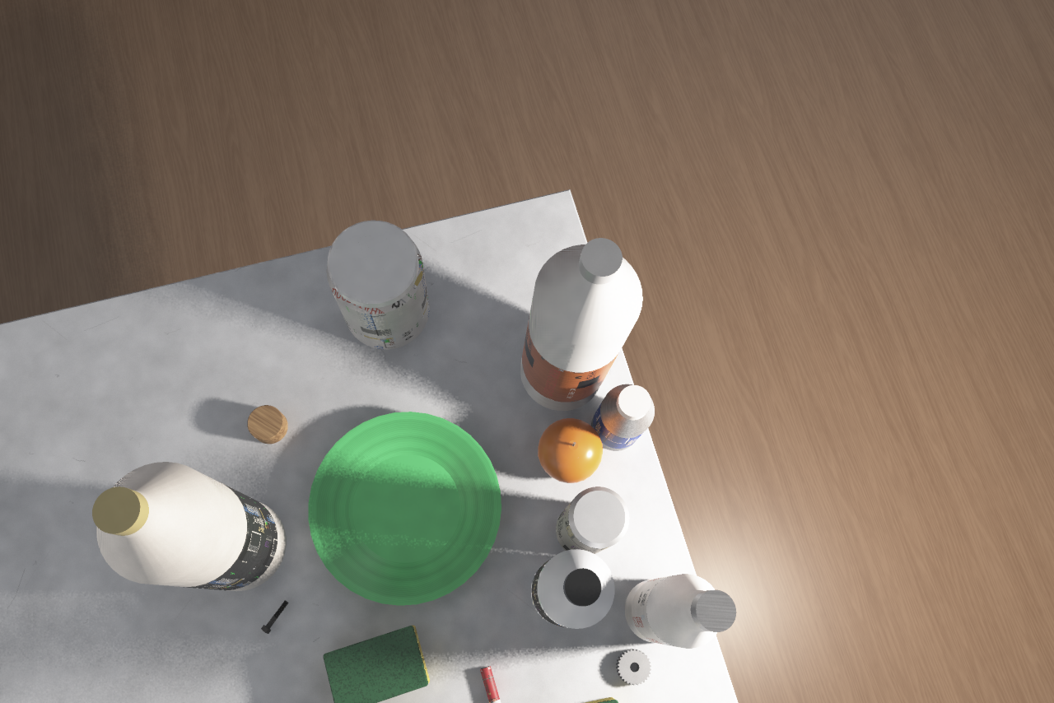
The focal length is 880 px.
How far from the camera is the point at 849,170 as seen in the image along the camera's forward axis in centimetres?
173.4

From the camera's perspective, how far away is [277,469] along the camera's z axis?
88.3cm

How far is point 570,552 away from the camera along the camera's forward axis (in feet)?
2.50

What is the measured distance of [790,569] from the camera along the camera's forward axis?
1507 millimetres

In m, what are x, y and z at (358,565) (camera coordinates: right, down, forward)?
(-0.163, 0.208, 0.849)

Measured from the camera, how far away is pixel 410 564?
859mm

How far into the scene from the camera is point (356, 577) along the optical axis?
842 millimetres

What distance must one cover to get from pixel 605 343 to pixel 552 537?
270 mm

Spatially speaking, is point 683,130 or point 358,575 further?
point 683,130

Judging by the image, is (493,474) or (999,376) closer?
(493,474)

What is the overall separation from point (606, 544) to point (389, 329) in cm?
29.6

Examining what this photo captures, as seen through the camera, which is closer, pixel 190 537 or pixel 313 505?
pixel 190 537

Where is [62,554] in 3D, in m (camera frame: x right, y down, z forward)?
(-0.449, 0.197, 0.849)

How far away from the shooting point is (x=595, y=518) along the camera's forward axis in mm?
754

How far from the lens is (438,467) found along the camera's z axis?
888mm

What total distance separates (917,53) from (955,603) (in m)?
1.10

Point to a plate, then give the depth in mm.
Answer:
[404,508], 875 mm

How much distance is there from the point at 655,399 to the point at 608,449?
69.1 cm
